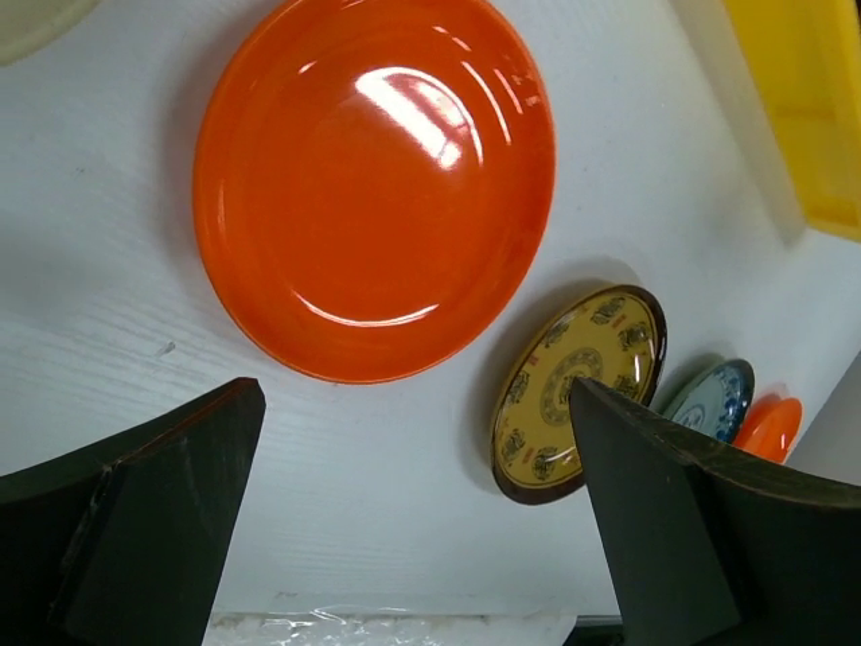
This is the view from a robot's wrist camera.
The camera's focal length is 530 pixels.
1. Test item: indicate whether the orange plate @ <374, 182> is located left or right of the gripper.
Left, as far as I can tell.
